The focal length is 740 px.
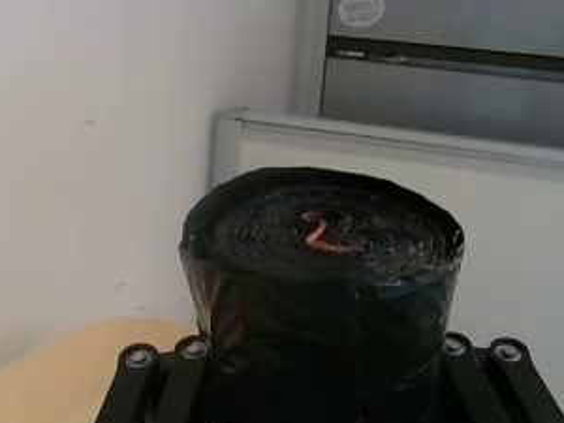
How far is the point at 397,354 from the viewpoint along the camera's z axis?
136mm

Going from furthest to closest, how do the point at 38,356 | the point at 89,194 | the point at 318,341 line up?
1. the point at 89,194
2. the point at 38,356
3. the point at 318,341

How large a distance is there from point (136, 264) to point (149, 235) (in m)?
0.035

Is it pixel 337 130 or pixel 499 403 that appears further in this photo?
pixel 337 130

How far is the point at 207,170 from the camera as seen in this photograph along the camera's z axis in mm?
866

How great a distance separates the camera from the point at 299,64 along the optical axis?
1.066m

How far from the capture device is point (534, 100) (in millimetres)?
1003

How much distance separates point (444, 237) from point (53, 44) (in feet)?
1.642

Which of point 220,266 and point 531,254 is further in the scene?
point 531,254

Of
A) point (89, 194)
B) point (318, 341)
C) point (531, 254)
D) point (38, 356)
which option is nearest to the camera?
point (318, 341)

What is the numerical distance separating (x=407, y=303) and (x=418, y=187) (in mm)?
678

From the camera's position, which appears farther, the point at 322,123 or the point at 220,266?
the point at 322,123

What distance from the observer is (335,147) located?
0.809 metres

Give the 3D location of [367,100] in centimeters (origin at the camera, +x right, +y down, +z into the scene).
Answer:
(12.2, -15.7, 105.5)

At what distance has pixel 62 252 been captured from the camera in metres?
0.651

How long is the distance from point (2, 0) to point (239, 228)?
447 mm

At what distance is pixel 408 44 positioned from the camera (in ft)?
3.374

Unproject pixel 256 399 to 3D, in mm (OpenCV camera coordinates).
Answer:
(-5, 36, 141)

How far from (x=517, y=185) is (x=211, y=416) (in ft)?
2.194

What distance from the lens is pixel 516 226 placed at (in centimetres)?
77.2

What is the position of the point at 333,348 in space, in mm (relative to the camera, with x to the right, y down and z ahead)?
(9, 25, 132)

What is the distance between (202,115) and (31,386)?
37.5cm

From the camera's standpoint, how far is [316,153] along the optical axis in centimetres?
81.5
